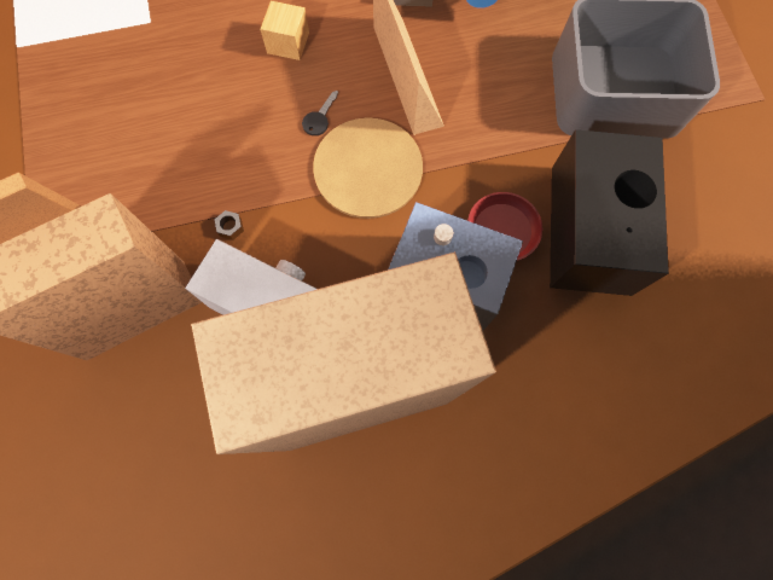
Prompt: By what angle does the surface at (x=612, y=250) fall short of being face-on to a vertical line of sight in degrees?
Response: About 0 degrees.

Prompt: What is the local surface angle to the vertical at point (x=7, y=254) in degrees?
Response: About 90 degrees.

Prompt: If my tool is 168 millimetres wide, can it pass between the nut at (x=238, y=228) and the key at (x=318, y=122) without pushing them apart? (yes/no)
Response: No.

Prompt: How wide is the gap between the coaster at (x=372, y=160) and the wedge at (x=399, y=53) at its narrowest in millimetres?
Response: About 4 millimetres.

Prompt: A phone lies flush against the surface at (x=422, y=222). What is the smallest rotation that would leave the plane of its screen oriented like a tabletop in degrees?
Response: About 0 degrees.

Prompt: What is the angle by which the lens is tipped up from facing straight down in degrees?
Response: About 16 degrees.

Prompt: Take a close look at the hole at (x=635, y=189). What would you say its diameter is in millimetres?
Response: About 31 millimetres.

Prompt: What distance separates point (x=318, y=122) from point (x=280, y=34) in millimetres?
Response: About 79 millimetres.

